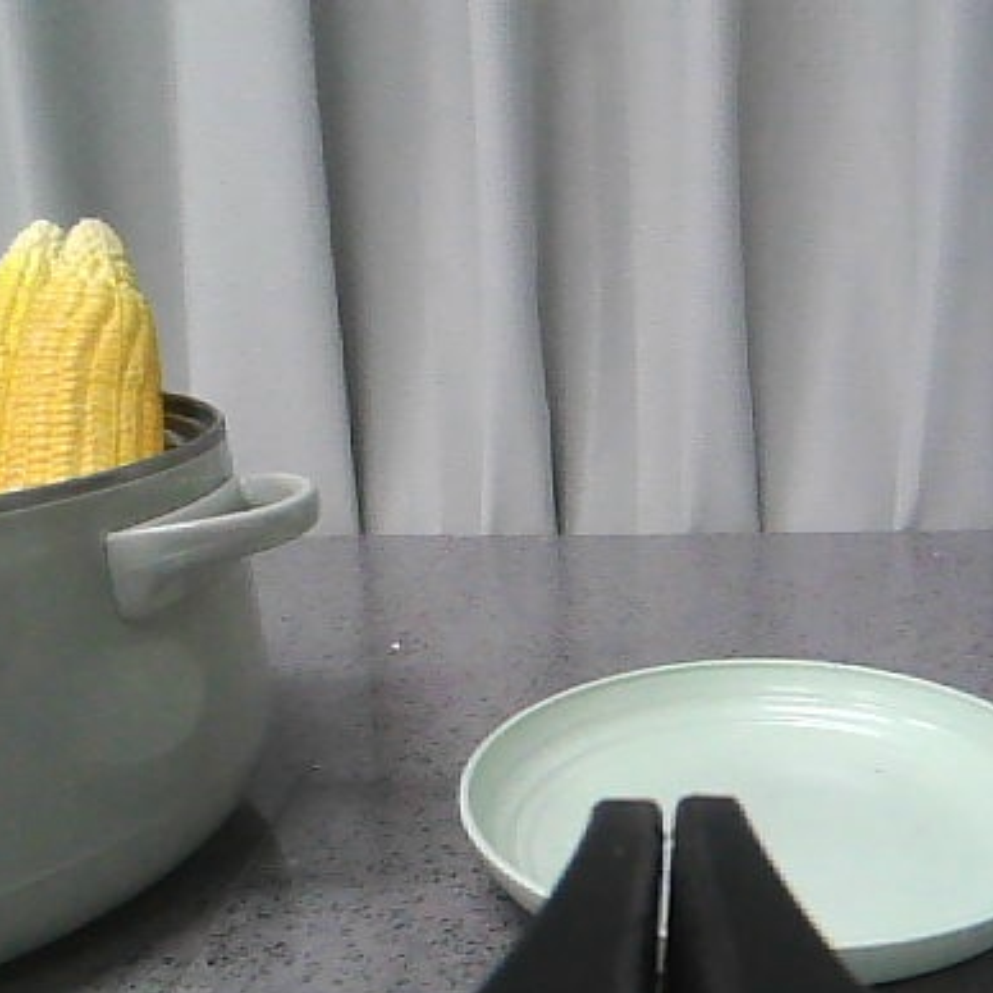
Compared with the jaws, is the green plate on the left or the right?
Right.
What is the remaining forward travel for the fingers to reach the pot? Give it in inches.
7.8 in.
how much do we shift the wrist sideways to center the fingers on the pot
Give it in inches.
6.0 in to the left.
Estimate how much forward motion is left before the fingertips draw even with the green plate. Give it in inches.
10.2 in.
